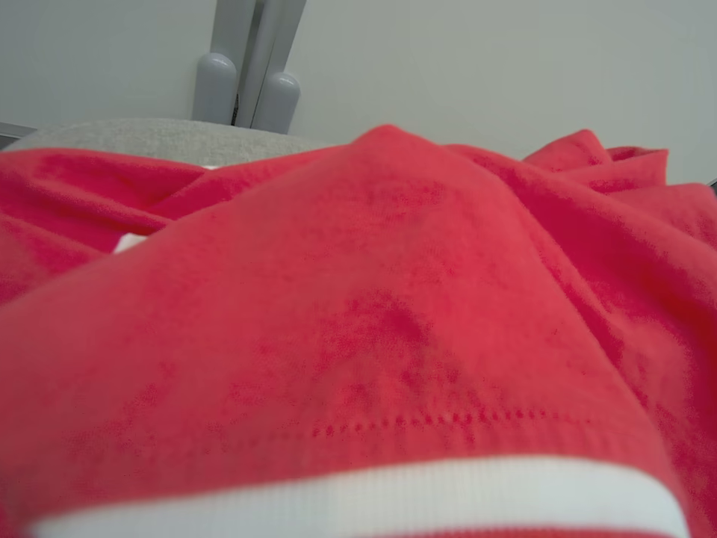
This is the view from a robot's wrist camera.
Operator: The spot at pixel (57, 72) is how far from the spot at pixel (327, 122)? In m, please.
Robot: Approximately 0.264 metres.
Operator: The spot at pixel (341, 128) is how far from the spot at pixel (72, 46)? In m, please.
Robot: Approximately 0.267 metres.
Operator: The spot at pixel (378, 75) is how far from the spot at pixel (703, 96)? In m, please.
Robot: Approximately 0.440 metres.
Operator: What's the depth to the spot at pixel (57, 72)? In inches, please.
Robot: I'd estimate 14.2 inches.
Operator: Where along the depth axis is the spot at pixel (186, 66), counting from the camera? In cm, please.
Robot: Looks like 37.1 centimetres.
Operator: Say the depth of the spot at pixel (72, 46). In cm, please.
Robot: Close to 34.2 centimetres.
